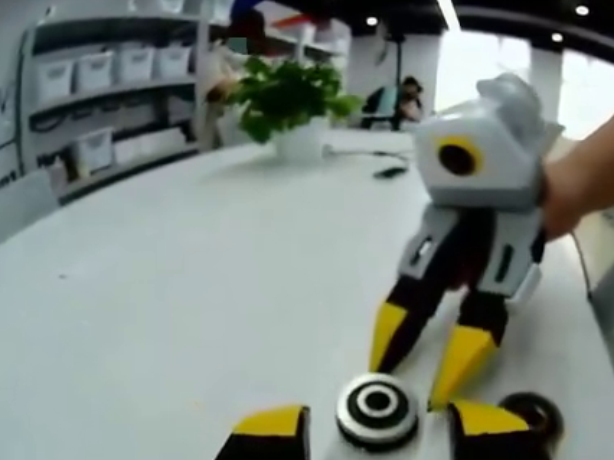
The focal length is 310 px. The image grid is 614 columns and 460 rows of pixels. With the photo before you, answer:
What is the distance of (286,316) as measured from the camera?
23.1 centimetres

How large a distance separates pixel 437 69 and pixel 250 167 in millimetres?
4471

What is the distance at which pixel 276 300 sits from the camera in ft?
0.827

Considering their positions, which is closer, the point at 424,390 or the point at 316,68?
the point at 424,390

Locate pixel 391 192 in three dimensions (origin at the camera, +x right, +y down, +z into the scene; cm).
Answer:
(14.9, -6.9, 53.4)

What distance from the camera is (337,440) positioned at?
0.129 meters

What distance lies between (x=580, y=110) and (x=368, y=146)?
4154 millimetres

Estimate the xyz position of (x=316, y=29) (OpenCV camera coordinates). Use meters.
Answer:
(-0.030, -2.487, 3.243)

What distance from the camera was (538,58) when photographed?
3.064 meters

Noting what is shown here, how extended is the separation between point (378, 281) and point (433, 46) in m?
5.056

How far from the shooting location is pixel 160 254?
35.7cm

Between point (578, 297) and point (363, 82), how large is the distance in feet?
15.764

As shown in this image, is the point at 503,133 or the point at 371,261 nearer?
the point at 503,133

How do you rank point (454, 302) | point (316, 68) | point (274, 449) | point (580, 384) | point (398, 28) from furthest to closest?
point (398, 28), point (316, 68), point (454, 302), point (580, 384), point (274, 449)

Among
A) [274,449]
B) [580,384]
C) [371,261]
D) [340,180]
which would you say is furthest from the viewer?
[340,180]

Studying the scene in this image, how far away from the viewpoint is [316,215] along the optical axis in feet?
1.434

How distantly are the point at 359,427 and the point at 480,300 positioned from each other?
9.3 centimetres

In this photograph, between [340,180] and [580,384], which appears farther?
[340,180]

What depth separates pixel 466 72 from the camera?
3779 millimetres

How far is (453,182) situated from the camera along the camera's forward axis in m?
0.174

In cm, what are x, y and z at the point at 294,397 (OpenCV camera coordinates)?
(-1.1, 9.5, 15.9)

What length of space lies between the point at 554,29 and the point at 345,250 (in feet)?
16.522

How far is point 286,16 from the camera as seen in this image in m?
3.195
